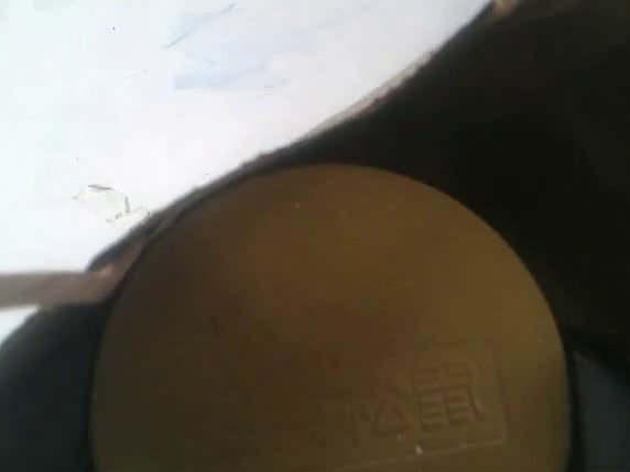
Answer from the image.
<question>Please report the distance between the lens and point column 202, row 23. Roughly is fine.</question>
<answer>Point column 202, row 23 sits about 0.38 metres away.</answer>
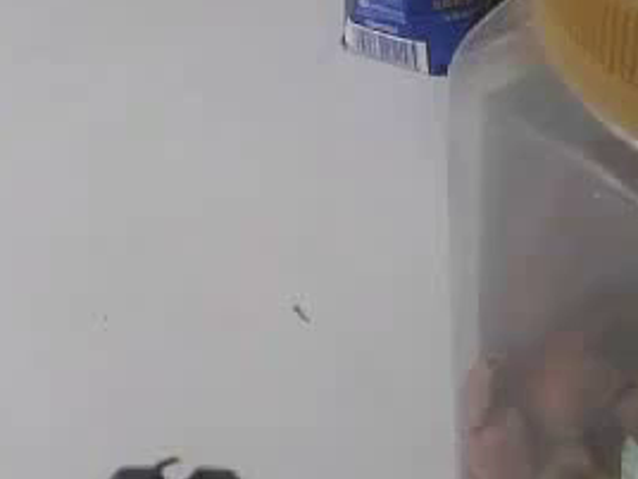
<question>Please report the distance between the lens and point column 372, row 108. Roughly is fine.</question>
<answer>Point column 372, row 108 sits about 0.39 metres away.</answer>
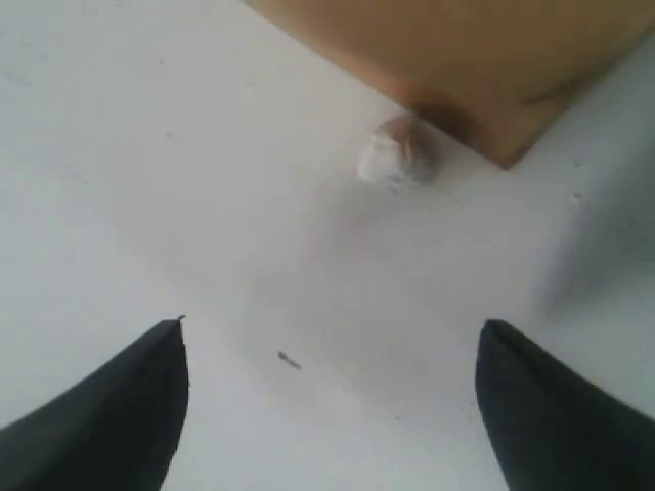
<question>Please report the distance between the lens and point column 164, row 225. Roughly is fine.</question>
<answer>Point column 164, row 225 sits about 0.15 metres away.</answer>
